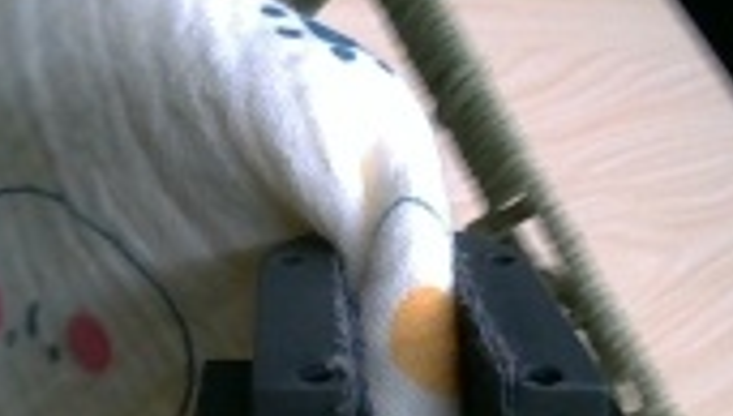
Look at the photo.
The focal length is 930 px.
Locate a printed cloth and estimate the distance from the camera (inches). [36, 255], 6 inches
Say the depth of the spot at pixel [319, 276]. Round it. around 4 inches
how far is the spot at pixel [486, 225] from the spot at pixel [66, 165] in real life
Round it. around 5 inches
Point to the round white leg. I can't spot any round white leg.
